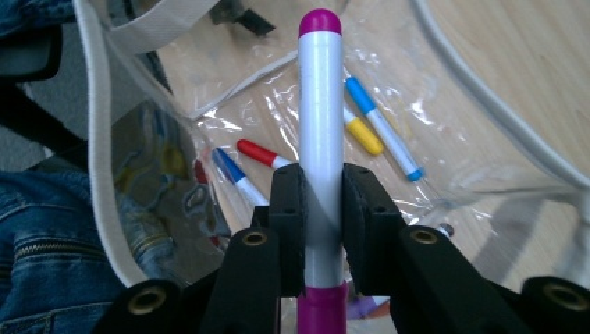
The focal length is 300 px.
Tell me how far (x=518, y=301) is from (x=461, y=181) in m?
0.304

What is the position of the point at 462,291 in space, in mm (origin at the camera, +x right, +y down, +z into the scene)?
(30, 22, 54)

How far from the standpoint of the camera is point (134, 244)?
0.334m

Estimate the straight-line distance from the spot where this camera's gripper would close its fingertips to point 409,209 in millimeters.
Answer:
244

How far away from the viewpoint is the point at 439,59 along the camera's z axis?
0.358 m

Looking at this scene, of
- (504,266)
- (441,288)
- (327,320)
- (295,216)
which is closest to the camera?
(441,288)

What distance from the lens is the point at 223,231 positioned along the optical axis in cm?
33.2

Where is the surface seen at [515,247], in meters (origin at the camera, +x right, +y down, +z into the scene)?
(0.233, 0.085, 0.317)

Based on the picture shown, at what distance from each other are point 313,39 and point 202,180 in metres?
0.272

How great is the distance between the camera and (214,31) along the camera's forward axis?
1.206 feet

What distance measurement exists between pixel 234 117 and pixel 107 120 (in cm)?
21.2

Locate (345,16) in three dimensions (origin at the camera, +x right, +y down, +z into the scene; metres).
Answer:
(0.063, -0.186, 0.372)

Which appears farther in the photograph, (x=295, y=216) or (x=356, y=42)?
(x=356, y=42)

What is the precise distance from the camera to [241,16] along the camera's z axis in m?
0.325

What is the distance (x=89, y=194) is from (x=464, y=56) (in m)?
0.486

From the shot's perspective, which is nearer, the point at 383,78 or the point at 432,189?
the point at 432,189

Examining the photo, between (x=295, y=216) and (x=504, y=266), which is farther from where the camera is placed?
(x=504, y=266)

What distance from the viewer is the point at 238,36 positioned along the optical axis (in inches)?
14.41

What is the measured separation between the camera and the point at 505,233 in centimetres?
32.0

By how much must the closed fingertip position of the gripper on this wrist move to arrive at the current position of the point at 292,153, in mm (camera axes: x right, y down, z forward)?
(-11, -21, 225)

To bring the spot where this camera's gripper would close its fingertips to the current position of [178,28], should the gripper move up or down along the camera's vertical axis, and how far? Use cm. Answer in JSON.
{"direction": "up", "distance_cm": 9.8}

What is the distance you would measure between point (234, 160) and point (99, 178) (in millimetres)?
206

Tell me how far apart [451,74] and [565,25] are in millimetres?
154

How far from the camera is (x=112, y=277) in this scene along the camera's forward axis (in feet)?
0.960

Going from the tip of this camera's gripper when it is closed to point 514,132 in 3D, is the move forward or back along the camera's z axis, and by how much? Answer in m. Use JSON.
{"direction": "forward", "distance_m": 0.018}

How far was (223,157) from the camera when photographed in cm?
32.8

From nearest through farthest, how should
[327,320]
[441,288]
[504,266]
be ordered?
[441,288]
[327,320]
[504,266]
